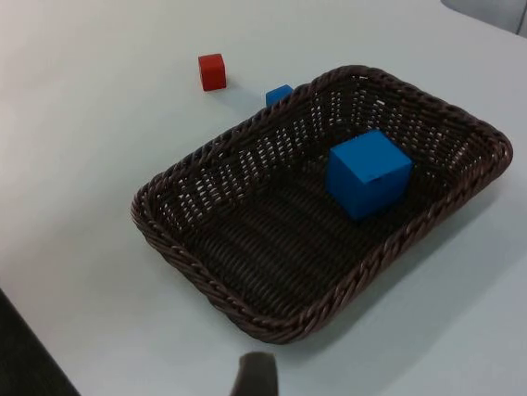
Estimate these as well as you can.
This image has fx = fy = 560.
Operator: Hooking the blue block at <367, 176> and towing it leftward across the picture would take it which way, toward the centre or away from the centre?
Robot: toward the centre
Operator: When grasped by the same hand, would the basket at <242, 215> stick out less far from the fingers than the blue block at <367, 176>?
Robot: no
